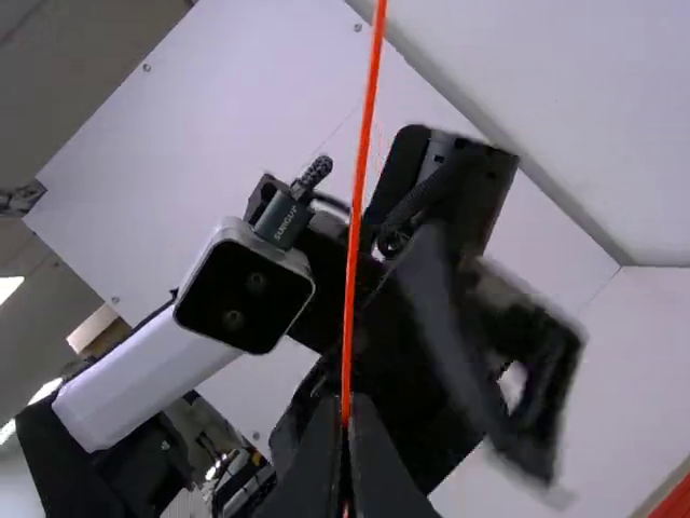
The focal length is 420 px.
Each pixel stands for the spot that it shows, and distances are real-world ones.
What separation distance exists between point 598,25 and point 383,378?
542 mm

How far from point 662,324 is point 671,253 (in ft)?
0.544

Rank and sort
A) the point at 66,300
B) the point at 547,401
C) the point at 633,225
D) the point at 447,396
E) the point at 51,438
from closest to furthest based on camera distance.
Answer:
1. the point at 547,401
2. the point at 447,396
3. the point at 51,438
4. the point at 633,225
5. the point at 66,300

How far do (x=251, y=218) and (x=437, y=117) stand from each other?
29.94 inches

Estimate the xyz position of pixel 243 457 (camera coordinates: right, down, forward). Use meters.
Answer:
(-0.447, 0.835, 1.820)

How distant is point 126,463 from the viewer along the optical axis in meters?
0.329

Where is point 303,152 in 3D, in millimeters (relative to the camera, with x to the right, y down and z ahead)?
(-85, -219, 835)

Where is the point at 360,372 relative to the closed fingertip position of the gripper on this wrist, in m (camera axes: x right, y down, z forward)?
(0.005, 0.008, 0.072)

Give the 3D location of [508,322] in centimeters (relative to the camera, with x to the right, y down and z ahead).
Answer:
(5.3, 1.9, 13.9)

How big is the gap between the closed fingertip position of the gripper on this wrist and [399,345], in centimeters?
7.1

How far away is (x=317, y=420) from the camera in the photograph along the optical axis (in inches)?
3.09

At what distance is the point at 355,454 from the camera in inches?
2.62

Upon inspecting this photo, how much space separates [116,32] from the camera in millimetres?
1894

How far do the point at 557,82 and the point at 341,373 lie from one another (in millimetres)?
628

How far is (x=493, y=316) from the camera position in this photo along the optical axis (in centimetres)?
13.9

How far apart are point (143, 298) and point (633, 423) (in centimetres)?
83.8

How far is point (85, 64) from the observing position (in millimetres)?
1881

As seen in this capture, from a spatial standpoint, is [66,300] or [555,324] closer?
[555,324]

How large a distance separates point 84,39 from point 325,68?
156.2 cm

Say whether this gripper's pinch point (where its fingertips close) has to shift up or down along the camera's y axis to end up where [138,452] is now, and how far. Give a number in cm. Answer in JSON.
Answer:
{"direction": "down", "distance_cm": 11.9}

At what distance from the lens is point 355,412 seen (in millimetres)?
81

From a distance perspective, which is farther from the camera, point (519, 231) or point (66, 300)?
point (66, 300)

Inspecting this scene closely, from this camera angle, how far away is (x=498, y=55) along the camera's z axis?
67.2 cm

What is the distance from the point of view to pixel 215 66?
832 mm

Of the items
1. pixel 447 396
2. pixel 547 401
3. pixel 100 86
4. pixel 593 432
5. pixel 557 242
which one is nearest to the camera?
pixel 547 401

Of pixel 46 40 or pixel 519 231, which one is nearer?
pixel 519 231

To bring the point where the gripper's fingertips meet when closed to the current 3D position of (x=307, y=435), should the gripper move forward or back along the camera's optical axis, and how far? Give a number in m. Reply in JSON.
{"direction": "back", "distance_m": 0.022}
